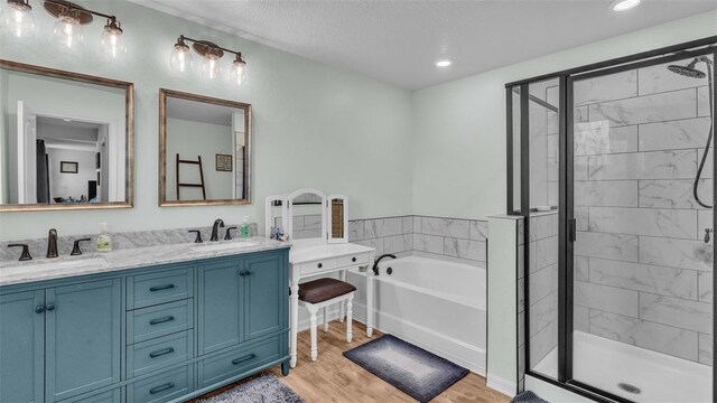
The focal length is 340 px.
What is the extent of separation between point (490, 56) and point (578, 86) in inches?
39.3

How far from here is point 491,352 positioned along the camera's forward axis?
237 cm

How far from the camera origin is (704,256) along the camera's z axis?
2.43 metres

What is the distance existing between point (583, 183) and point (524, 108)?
72 cm

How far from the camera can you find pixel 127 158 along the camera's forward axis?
2.22 meters

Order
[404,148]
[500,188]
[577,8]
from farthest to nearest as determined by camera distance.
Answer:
[404,148] → [500,188] → [577,8]

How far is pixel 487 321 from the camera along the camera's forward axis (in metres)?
2.38

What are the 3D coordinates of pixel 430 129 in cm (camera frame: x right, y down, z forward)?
(83, -83, 394)

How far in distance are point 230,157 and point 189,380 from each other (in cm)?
154

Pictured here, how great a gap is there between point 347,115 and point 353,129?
148 millimetres

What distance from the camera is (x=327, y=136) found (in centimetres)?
334

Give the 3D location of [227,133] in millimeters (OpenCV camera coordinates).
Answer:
(-1011, -525, 2666)

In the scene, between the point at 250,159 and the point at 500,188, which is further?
the point at 500,188

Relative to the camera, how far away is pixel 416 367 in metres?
2.56

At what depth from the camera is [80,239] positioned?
6.72ft

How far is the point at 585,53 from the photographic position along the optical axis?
9.14 ft

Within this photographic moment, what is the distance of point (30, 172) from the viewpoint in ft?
6.31

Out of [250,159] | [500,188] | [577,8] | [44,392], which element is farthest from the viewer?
[500,188]

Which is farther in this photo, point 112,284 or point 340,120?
point 340,120

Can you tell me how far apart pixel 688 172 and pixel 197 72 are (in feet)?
11.8

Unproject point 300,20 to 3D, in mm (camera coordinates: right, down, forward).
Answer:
(-407, -1276, 2428)

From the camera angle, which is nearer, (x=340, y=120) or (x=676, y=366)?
(x=676, y=366)

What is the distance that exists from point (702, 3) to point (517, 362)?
258 centimetres
